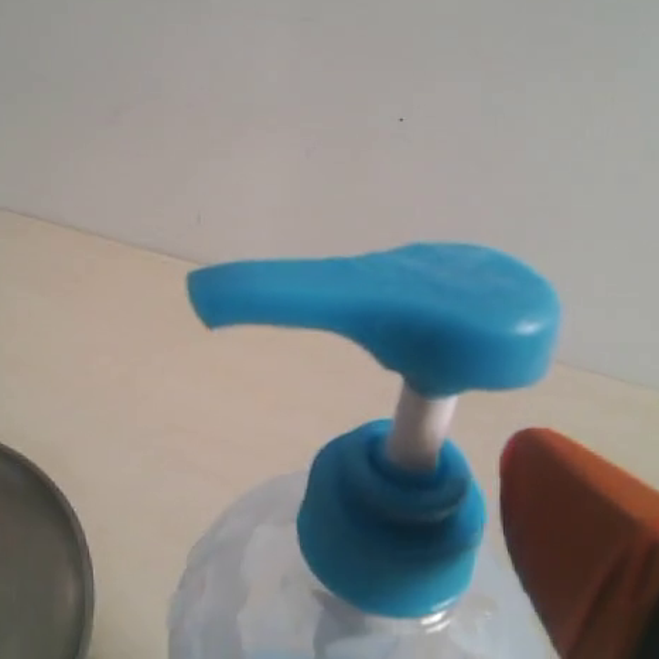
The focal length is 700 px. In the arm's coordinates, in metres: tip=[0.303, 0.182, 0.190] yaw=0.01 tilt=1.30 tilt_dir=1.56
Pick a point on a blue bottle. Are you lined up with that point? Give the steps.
Blue bottle: at (352, 559)
Spot straight below the gripper: (219, 636)
Error right in the picture ≈ 0.020 m
Error up in the picture ≈ -0.009 m (measured in the arm's xy plane; from this camera angle, the point appears above the landing spot)
Picture right, in the arm's axes = (cos(yaw), sin(yaw)) = (cos(0.01), sin(0.01)) = (1.000, 0.010)
Picture up, in the arm's axes = (-sin(yaw), cos(yaw)) = (-0.010, 1.000)
Move = error right * picture right + error up * picture up = 0.020 * (1.000, 0.010) + (-0.009) * (-0.010, 1.000) = (0.020, -0.009) m
Goal = tip + move = (0.303, 0.182) + (0.020, -0.009) = (0.323, 0.173) m
Distance to move = sqrt(0.020^2 + (-0.009)^2) = 0.022 m
Lined up (within 0.02 m)? 0.022 >= 0.02, so no
